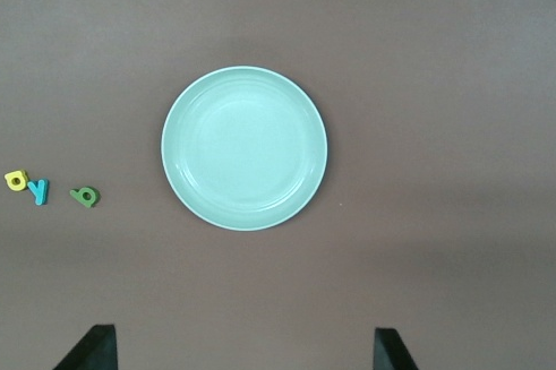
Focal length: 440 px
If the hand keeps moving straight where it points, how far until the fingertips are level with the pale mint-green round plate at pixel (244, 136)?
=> Roughly 386mm.
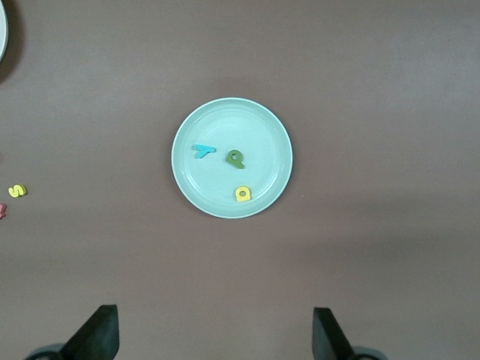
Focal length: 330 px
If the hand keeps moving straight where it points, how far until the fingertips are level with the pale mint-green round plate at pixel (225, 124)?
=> Roughly 405mm.
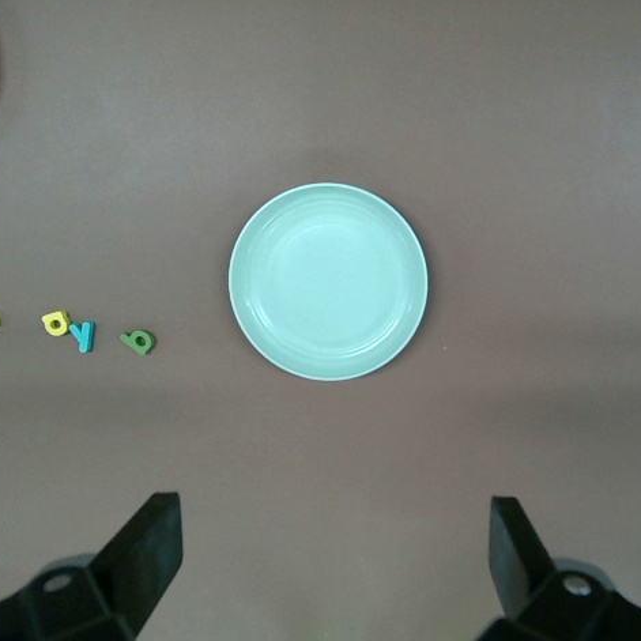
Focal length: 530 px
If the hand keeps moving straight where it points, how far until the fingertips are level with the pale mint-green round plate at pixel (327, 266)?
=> Roughly 387mm.
